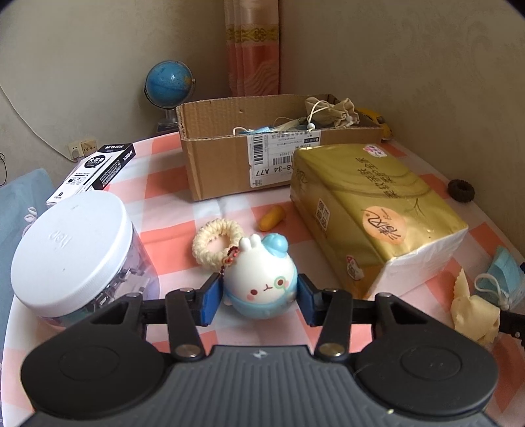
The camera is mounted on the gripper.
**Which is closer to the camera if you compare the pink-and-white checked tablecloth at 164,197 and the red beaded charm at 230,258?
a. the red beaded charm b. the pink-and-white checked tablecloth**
a

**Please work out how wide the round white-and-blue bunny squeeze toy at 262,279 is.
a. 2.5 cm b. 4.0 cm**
b

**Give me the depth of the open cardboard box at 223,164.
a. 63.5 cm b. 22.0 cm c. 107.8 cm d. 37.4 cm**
b

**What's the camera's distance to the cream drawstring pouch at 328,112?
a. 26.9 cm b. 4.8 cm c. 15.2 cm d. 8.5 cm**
a

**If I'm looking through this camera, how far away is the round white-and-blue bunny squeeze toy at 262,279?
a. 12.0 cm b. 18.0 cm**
a

